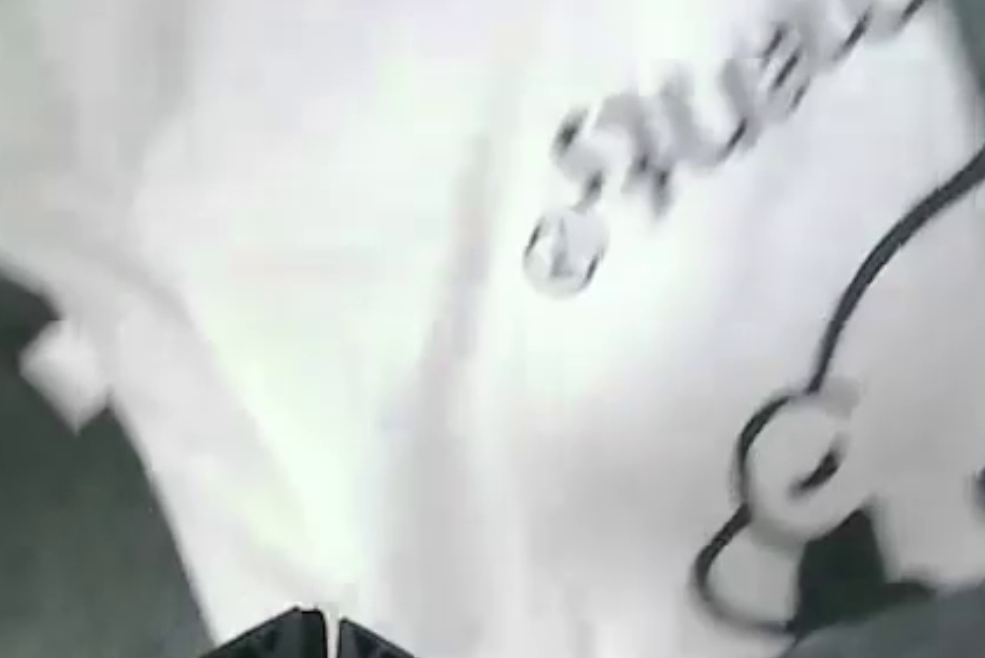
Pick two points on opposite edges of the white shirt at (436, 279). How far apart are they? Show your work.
Real size ≈ 17.4 cm
Edges: (62, 416), (977, 83)
Size in the image = √((977 - 62)² + (416 - 83)²) = 974 px
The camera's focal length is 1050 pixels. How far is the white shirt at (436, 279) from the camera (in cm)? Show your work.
Depth = focal length × real size / size in the image = 1050 × 17.4 / 974 = 18.8 cm
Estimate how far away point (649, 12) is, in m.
0.18
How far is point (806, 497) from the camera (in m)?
0.21
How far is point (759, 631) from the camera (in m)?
0.22
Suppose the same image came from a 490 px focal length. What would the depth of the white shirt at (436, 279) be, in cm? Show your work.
Depth = focal length × real size / size in the image = 490 × 17.4 / 974 = 8.8 cm
